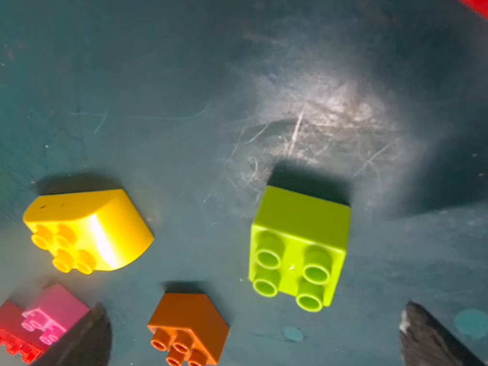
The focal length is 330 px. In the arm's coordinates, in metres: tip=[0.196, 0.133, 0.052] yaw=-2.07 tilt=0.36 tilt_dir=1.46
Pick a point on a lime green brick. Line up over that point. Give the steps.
Lime green brick: pixel (299, 248)
Spot straight below the gripper: (268, 267)
Offset right in the picture ≈ 0.009 m
Offset up in the picture ≈ 0.008 m
Picture right, in the arm's axes = (cos(yaw), sin(yaw)) = (cos(-2.07), sin(-2.07)) = (-0.479, -0.878)
Picture up, in the arm's axes = (-sin(yaw), cos(yaw)) = (0.878, -0.479)
Move = offset right · picture right + offset up · picture up = 0.009 · (-0.479, -0.878) + 0.008 · (0.878, -0.479) = (0.003, -0.012) m
New position = tip + move = (0.196, 0.133) + (0.003, -0.012) = (0.199, 0.121) m
Length of the move = √(0.003² + (-0.012)²) = 0.012 m
Lined up to begin with (within 0.02 m)? 0.012 < 0.02, so yes
